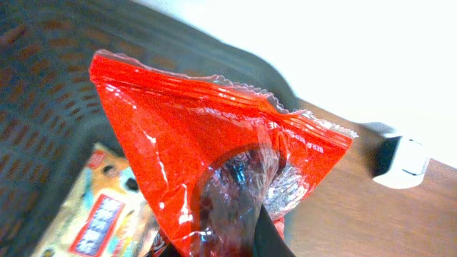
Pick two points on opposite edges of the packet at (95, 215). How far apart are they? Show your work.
True size ≈ 11.7 cm
Opposite edges: (66, 199), (136, 239)
Apparent size = √((136 − 66)² + (239 − 199)²) = 81 px
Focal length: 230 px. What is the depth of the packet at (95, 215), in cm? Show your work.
Distance = focal length × true size ÷ apparent size = 230 × 11.7 ÷ 81 = 33.2 cm
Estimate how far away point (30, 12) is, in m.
0.201
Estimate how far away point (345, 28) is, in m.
0.398
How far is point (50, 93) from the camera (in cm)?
28.3
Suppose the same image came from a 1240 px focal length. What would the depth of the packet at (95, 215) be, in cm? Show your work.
Distance = focal length × true size ÷ apparent size = 1240 × 11.7 ÷ 81 = 179.1 cm
